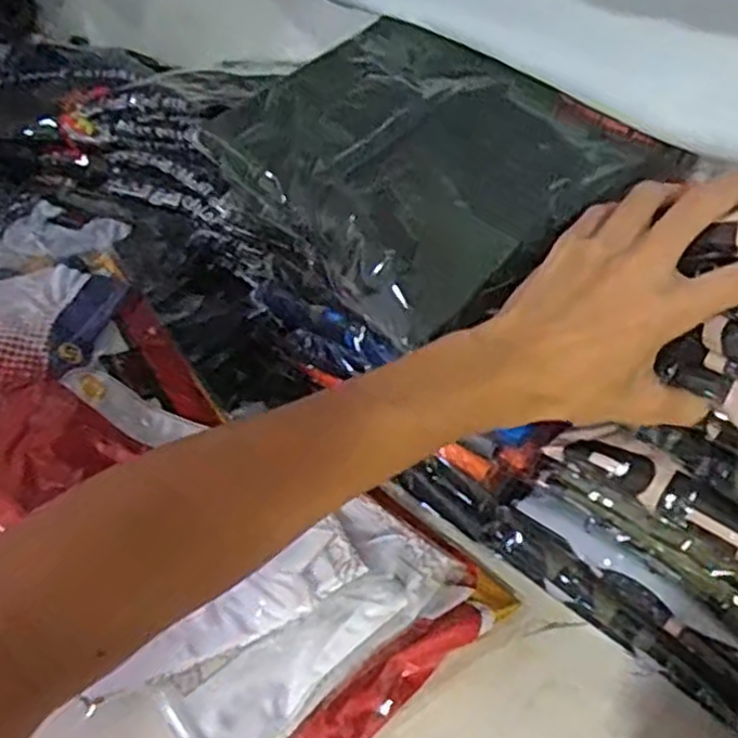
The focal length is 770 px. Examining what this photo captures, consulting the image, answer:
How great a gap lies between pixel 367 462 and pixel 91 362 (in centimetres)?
28.5

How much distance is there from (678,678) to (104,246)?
54.9 cm

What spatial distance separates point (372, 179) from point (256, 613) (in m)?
0.277

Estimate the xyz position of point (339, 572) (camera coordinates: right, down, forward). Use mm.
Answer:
(-19, 133, 494)

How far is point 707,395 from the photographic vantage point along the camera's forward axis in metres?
0.383

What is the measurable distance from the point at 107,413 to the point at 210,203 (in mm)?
244

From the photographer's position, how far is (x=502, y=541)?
0.628 m

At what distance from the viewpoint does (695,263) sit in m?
0.359

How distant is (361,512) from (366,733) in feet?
0.505

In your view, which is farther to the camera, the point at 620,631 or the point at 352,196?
the point at 620,631

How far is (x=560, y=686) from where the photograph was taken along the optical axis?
561 millimetres

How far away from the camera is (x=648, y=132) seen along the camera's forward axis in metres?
0.441

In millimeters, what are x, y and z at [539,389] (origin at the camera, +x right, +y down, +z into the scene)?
(77, 10, 353)

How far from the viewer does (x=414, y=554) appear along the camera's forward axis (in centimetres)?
53.0

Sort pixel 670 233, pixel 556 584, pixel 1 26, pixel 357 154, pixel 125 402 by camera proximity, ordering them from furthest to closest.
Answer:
pixel 1 26 → pixel 556 584 → pixel 125 402 → pixel 357 154 → pixel 670 233

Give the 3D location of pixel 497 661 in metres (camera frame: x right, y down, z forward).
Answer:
(0.096, 0.219, 0.568)

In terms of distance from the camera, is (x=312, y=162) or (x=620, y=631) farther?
(x=620, y=631)

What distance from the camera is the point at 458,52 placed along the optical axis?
509 millimetres

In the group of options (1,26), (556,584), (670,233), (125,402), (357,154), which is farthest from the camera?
(1,26)

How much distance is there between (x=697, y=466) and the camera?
0.488 metres

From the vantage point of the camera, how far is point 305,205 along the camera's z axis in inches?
17.67

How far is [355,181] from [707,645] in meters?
0.392

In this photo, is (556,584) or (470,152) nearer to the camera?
(470,152)
